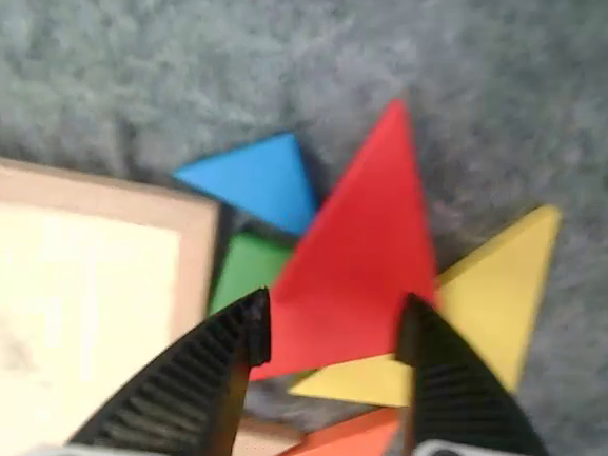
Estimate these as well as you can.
what is distance of the point at x=493, y=209 to the camera
Give it in centimetres. No need to be exact. Write numbers in words.
Answer:
Fourteen centimetres
What's the camera depth reading for the red triangle at x=360, y=252 in centimetres? No need to be exact. Write numbers in words.
Answer:
Fourteen centimetres
Where along the depth axis is the yellow triangle at x=488, y=294, counting from the camera in centimetres? No need to be exact. Write numbers in words.
Answer:
Fifteen centimetres
What's farther from the viewpoint: the point at x=396, y=399 or the point at x=215, y=411?
Answer:
The point at x=396, y=399
Guess how far the point at x=183, y=315 is from the lens. Give it in centimetres. No need to be exact. Write numbers in words.
Answer:
Fourteen centimetres
Camera distance of the point at x=592, y=246 in centimetres? No need to be exact. Write numbers in words.
Answer:
Fourteen centimetres
